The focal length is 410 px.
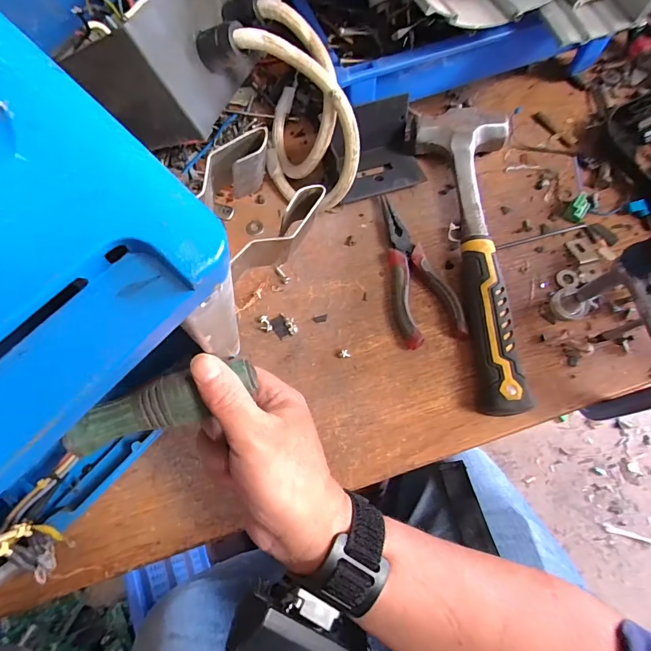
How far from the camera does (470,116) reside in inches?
15.66

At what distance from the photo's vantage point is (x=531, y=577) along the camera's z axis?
0.777 ft

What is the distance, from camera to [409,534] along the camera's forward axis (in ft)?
0.79

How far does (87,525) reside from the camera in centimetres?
31.4

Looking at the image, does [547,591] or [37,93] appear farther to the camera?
[547,591]

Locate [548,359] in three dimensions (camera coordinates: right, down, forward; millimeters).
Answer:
(190, 29, 347)

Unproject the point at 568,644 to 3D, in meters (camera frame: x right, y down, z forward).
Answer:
(0.127, 0.167, 0.213)

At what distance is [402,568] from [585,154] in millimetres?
431

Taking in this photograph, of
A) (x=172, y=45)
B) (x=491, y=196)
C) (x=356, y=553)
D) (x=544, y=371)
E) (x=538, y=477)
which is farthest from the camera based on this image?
(x=538, y=477)

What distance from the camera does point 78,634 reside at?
75.4 centimetres

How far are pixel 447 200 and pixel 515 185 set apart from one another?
0.07 metres

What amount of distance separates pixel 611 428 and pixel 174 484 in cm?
96.7

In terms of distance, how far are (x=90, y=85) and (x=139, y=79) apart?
0.05 meters

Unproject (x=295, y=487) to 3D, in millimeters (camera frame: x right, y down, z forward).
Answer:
(-16, 87, 218)

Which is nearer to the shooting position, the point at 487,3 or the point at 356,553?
the point at 356,553

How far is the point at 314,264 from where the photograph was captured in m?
0.39

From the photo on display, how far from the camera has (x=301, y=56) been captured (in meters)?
0.31

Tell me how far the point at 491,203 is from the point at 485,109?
0.12 meters

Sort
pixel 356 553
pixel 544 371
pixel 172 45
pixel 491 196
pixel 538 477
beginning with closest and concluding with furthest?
pixel 356 553, pixel 172 45, pixel 544 371, pixel 491 196, pixel 538 477

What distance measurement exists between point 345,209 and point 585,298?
0.23 meters

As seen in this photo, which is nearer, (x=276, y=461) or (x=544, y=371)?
(x=276, y=461)

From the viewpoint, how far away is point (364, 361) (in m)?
0.36

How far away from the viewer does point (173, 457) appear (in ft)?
1.07
